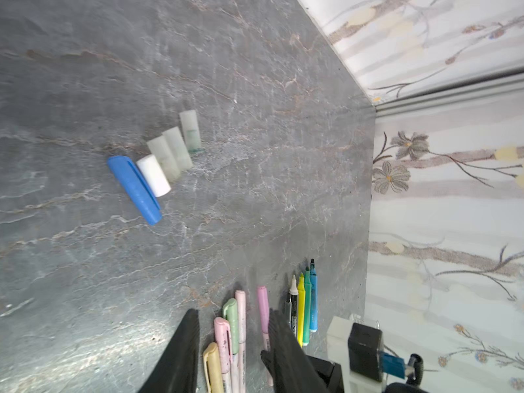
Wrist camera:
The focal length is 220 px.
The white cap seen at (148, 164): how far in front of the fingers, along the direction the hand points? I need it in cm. around 10.6 centimetres
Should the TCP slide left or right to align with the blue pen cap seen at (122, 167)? left
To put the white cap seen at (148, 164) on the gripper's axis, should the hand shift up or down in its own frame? up
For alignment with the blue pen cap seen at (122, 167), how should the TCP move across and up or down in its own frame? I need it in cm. left by 8.2 centimetres, up by 3.2 centimetres
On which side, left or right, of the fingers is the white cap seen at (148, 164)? left
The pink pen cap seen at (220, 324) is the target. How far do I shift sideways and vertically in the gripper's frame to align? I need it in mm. left by 14 millimetres, down by 137 millimetres
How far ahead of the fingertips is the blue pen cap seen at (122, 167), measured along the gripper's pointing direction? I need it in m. around 0.093 metres
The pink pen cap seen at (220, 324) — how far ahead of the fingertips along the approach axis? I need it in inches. around 3.6 inches
